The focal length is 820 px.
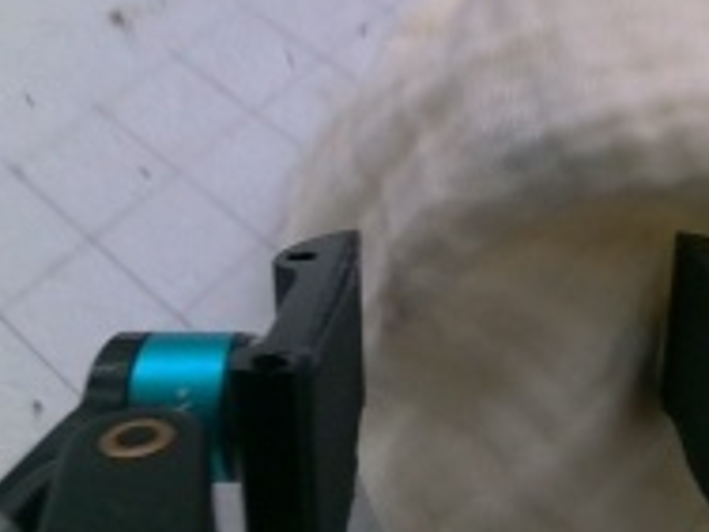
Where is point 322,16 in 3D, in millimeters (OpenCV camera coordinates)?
(-7, -55, 181)

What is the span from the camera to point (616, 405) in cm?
9.9

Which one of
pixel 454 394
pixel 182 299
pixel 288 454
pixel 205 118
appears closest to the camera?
pixel 288 454

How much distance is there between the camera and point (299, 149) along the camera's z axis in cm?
16.1

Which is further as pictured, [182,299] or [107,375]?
[182,299]

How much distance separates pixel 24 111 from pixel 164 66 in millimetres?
29

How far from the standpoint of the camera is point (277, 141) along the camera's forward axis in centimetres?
16.3

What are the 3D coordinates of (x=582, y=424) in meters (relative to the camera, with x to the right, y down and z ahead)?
(0.028, 0.019, 0.098)

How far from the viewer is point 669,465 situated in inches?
3.89

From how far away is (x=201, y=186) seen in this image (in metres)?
0.158

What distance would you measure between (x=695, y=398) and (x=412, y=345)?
0.035 meters

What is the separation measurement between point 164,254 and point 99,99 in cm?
4.1

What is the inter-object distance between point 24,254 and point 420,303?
0.270ft

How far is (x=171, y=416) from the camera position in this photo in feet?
0.244

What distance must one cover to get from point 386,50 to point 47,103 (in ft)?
0.226

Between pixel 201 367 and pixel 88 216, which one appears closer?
pixel 201 367

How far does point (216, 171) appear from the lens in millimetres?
159

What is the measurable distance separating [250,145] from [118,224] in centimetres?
2.9

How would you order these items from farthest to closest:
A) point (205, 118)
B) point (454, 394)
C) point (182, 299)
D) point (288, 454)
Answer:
point (205, 118)
point (182, 299)
point (454, 394)
point (288, 454)

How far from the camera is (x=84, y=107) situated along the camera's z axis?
0.557ft

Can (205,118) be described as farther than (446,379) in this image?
Yes

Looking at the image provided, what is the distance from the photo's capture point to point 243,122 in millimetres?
166

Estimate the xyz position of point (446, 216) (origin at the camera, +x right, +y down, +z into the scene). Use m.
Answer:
(0.012, -0.006, 0.100)
